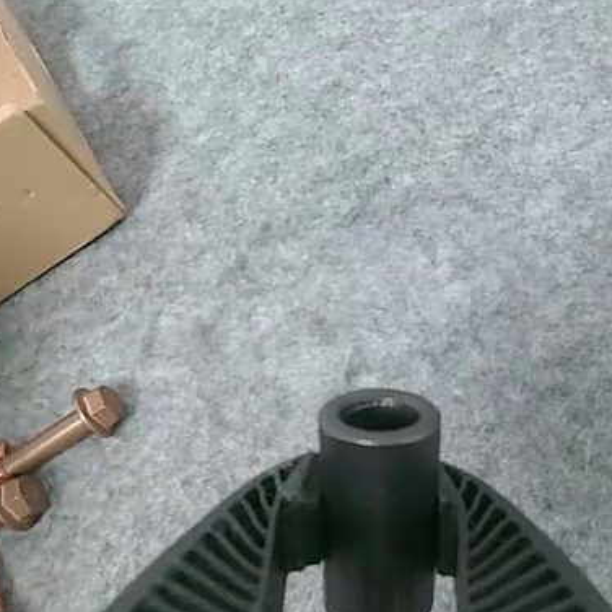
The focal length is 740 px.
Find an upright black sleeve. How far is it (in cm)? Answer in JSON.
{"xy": [378, 539], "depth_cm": 11.9}
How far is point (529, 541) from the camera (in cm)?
10.7
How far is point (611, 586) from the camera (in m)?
0.21
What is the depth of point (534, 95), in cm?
30.0
